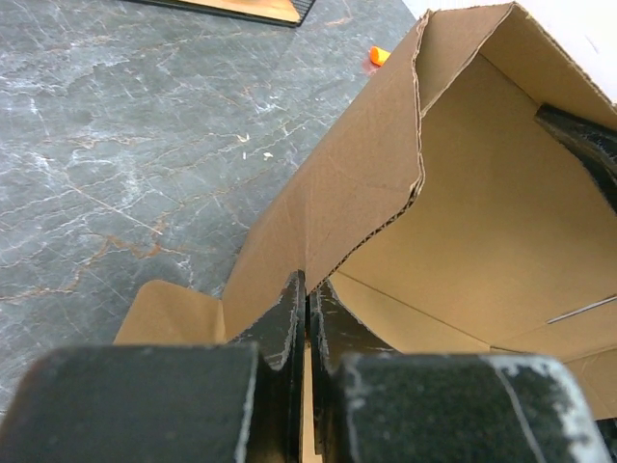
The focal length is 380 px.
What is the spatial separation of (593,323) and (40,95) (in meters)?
0.41

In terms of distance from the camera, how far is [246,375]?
33 millimetres

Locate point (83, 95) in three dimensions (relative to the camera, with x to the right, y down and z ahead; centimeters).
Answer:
(-15.8, -9.4, 25.6)

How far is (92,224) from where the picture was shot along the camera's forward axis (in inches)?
8.63

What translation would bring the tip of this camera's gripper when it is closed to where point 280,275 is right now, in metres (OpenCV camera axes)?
(-0.012, -0.001, 0.009)

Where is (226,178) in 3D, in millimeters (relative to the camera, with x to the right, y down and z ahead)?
(-67, -41, 288)

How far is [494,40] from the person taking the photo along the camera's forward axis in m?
0.14

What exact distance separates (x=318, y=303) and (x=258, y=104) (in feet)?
0.93

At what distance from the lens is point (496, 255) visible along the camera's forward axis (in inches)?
9.49

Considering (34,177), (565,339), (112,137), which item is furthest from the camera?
(565,339)

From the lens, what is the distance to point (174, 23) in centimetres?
33.8

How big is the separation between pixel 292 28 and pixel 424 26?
35.7 cm

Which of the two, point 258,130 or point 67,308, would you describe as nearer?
point 67,308

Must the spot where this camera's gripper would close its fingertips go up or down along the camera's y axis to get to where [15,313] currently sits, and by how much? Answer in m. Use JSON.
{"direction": "down", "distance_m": 0.020}

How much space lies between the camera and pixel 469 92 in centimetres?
17.2

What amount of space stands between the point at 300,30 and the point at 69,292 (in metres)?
0.39

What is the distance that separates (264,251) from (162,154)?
5.34 inches

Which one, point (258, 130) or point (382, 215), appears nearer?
point (382, 215)

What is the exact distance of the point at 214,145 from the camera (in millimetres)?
297

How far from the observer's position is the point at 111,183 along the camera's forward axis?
23.7cm

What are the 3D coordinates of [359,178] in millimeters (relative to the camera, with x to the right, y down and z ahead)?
(14, -17, 119)

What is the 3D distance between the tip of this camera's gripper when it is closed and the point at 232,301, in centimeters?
8.2

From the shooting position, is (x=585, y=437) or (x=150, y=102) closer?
(x=585, y=437)

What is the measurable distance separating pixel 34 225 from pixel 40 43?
0.14 metres

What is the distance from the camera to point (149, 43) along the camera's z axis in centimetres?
31.1

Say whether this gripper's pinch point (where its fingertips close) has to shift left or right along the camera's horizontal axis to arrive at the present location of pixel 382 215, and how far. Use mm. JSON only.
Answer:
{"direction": "right", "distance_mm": 20}

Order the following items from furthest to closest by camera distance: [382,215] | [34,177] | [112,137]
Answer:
[112,137]
[34,177]
[382,215]
